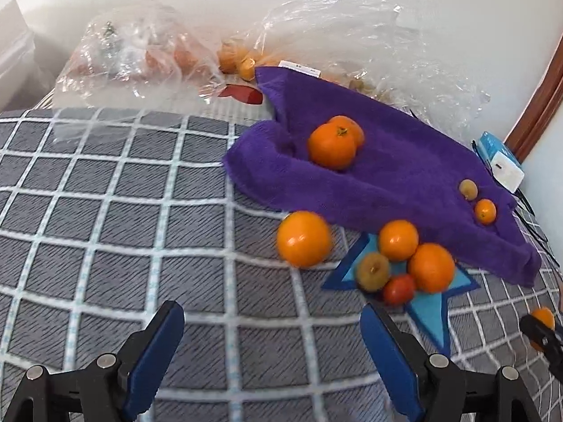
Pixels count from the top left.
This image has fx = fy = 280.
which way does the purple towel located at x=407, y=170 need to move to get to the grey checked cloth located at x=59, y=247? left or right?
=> Left
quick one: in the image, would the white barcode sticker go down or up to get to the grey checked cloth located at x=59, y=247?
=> Down
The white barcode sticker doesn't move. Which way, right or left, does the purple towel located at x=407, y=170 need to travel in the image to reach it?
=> Left
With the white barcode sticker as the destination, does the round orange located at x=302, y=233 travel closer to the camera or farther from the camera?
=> Farther
